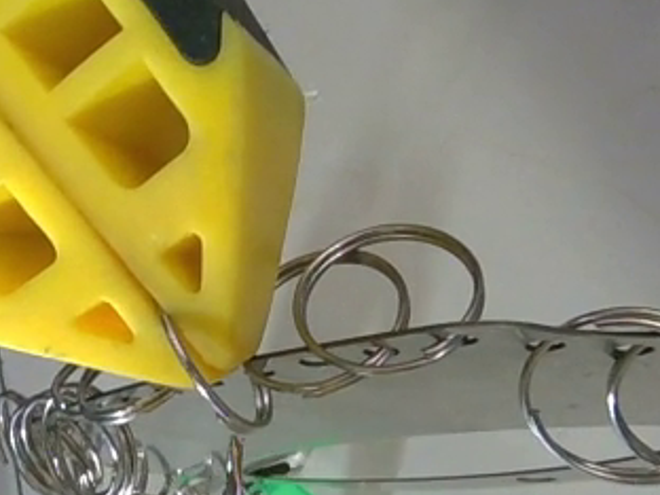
Which lies at a shorter distance from the camera: the spot at pixel (644, 493) or the spot at pixel (388, 37)?
(1) the spot at pixel (644, 493)
(2) the spot at pixel (388, 37)

(1) the spot at pixel (644, 493)

Which lies at a shorter distance from the camera: the spot at pixel (22, 3) or the spot at pixel (599, 140)?
(1) the spot at pixel (599, 140)
(2) the spot at pixel (22, 3)

(2) the spot at pixel (22, 3)

i need the depth for the spot at pixel (83, 286)
(1) 8.8 cm
(2) 21.7 cm
(3) 13.8 cm

(1) 8.8 cm

What distance separates the spot at pixel (117, 292) from the camera?
(1) 3.1 cm
(2) 5.2 cm
(3) 14.9 cm
(4) 8.8 cm

(4) 8.8 cm

If you stretched a string from the spot at pixel (244, 11) straight to the spot at pixel (644, 493), how long would it be?
(1) 46.2 cm
(2) 23.1 cm

(2) 23.1 cm

What depth would a depth sensor at the camera report for the spot at pixel (244, 11)?
(1) 8.9 cm
(2) 13.6 cm

(1) 8.9 cm

